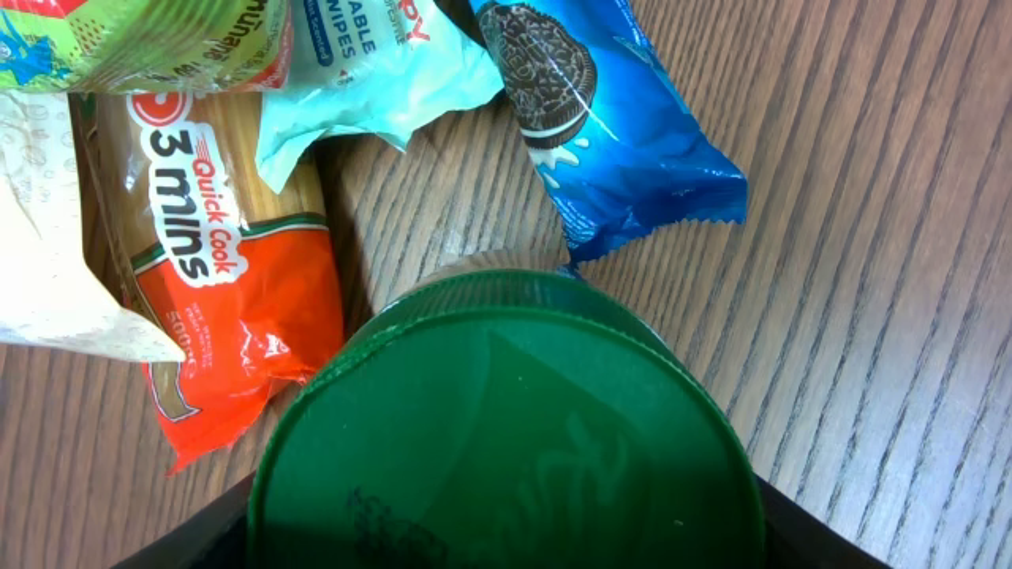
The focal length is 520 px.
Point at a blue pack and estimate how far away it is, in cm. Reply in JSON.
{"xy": [638, 176], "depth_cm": 13.7}
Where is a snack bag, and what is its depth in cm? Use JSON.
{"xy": [219, 244], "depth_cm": 15.9}
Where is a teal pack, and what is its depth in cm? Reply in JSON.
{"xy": [391, 70], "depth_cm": 14.7}
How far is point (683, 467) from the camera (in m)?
0.063
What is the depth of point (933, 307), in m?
0.158
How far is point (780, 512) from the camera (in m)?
0.067
